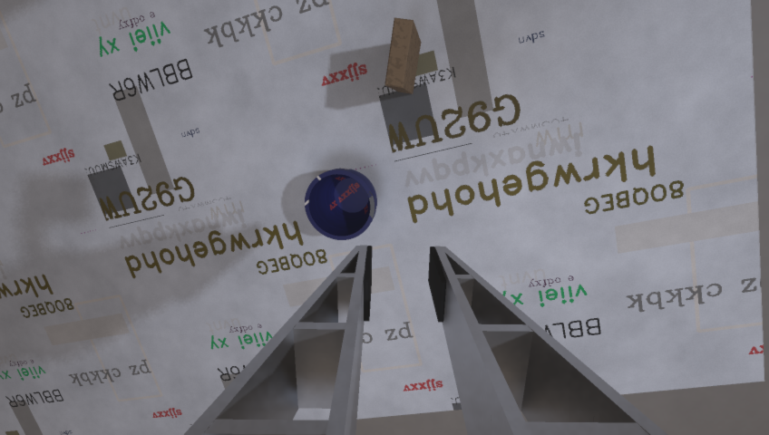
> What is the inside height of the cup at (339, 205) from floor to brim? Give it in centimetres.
4.0 centimeters.
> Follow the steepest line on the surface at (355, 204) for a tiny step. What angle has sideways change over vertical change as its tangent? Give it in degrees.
90 degrees.
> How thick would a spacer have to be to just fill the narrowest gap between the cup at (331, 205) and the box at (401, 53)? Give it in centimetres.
6.6 centimeters.
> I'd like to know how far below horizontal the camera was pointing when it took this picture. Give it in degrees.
73 degrees.
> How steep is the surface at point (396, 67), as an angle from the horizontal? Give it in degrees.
0 degrees.
